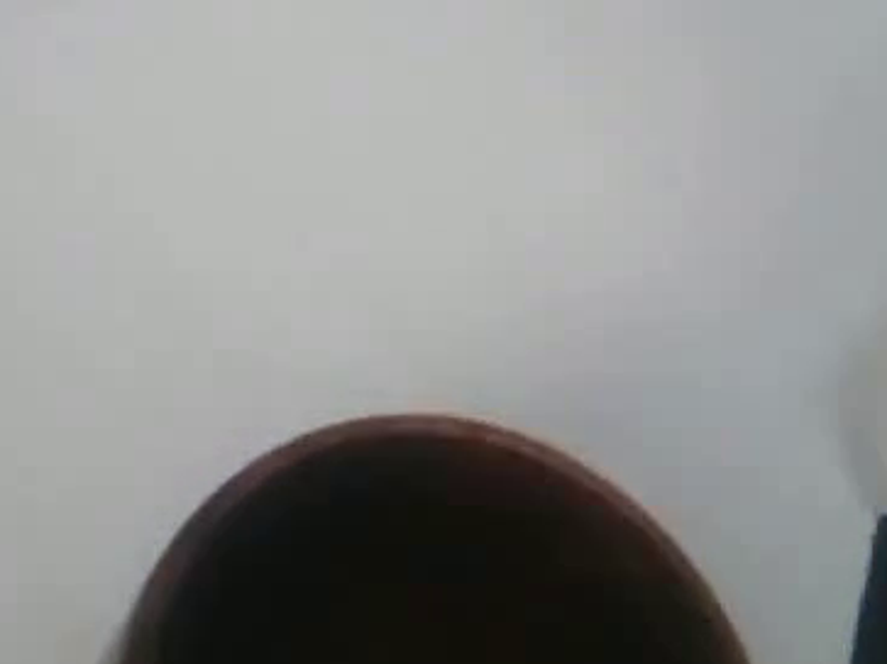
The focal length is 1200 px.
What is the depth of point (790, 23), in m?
0.35
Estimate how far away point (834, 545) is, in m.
0.24
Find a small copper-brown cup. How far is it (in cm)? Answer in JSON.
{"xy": [426, 579], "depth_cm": 16.3}
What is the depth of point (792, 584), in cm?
23.0
